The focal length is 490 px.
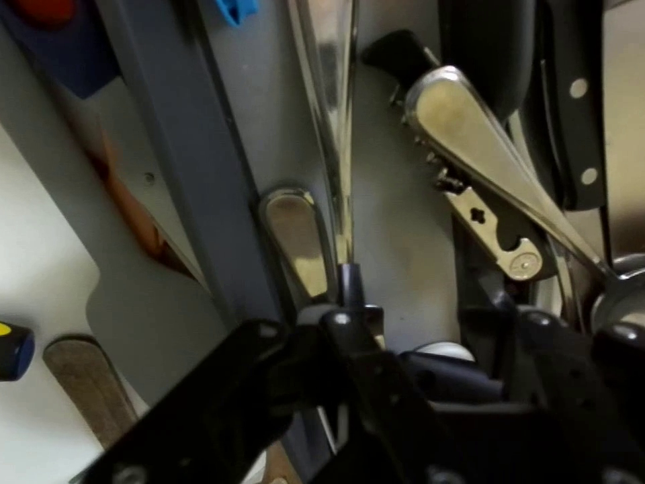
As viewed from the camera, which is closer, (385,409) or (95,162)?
(385,409)

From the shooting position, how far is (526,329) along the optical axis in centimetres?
13.0

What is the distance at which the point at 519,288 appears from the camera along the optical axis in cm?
24.4

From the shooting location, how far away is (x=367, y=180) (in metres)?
0.207

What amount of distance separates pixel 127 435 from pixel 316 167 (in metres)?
0.133

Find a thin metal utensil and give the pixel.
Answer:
(336, 134)

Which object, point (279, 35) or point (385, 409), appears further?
point (279, 35)

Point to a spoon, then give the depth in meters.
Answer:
[522, 176], 0.191 meters

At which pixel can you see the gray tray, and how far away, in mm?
(400,222), 223 mm

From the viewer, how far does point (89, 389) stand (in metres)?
0.249

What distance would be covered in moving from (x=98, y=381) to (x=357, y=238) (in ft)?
0.489

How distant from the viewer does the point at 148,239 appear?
0.662 ft

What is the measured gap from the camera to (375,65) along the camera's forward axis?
0.178 m

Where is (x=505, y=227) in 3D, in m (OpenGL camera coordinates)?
(0.075, 0.006, -0.204)

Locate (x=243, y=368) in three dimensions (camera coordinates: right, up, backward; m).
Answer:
(-0.017, -0.027, -0.105)

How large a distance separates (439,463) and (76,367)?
219 mm

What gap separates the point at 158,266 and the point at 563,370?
6.24 inches

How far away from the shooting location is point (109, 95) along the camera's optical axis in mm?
168

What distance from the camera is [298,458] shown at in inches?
9.21

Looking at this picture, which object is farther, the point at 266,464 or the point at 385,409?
the point at 266,464

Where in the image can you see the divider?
(185, 134)
